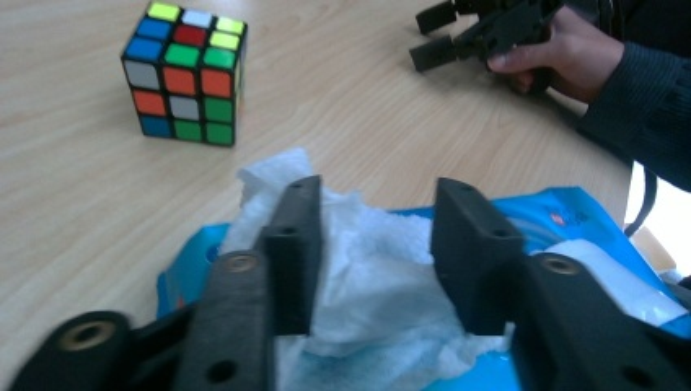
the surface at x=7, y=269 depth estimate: 15.6 cm
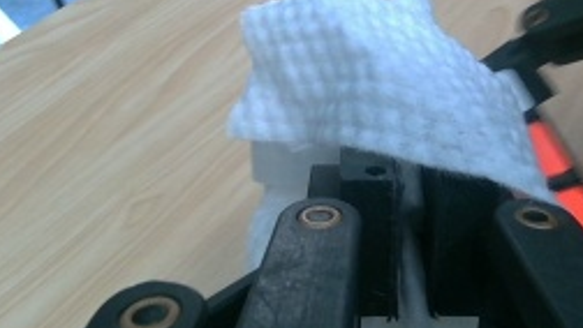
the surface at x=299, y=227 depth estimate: 7.2 cm
